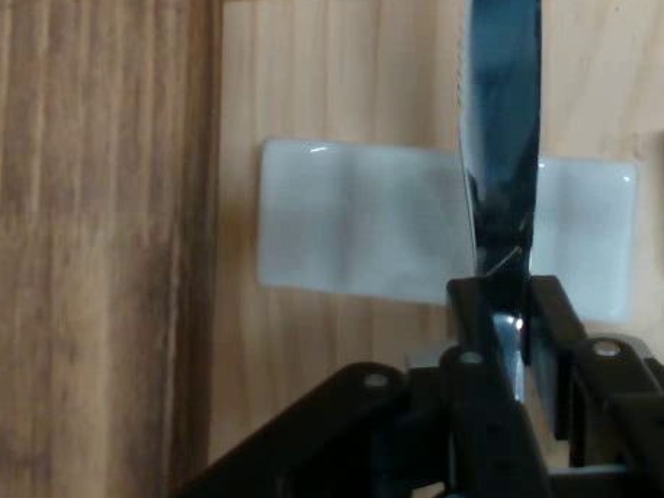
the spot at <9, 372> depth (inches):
6.5
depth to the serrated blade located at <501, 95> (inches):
6.7
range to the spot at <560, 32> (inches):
9.8
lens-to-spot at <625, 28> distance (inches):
9.6
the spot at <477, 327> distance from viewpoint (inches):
6.4
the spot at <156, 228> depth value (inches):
6.3
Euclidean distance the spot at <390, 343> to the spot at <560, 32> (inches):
4.0
